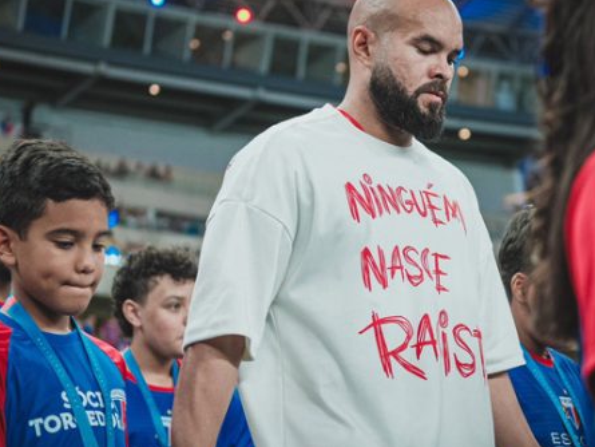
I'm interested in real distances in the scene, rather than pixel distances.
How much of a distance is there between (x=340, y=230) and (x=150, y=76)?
22.1 m

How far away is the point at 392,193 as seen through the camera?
8.34ft

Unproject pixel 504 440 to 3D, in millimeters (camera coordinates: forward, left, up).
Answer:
(2614, -520, -545)

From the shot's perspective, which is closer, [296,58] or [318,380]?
[318,380]

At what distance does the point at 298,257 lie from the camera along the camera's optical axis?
96.4 inches

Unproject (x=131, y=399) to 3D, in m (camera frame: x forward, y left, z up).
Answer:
(3.77, 0.60, -0.64)

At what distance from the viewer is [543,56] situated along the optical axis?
141 centimetres

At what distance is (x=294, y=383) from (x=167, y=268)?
2.17 meters

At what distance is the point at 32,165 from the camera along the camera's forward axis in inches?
110

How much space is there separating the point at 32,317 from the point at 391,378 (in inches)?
37.6

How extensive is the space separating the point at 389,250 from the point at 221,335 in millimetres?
455

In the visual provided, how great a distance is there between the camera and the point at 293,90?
2509 centimetres

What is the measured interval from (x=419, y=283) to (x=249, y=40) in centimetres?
2394

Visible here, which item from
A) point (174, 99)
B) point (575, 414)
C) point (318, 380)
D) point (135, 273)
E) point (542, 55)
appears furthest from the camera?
point (174, 99)

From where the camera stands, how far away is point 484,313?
2.68 m

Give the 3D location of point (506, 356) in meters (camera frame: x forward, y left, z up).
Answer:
(2.71, -0.54, -0.35)

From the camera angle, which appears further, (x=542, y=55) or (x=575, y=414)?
(x=575, y=414)

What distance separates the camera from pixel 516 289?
11.6ft

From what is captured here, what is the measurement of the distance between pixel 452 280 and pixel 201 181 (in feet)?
74.7

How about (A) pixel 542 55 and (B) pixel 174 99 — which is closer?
(A) pixel 542 55

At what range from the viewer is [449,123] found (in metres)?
26.3

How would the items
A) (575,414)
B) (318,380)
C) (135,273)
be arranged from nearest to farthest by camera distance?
(318,380), (575,414), (135,273)

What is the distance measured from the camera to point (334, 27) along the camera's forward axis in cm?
2729
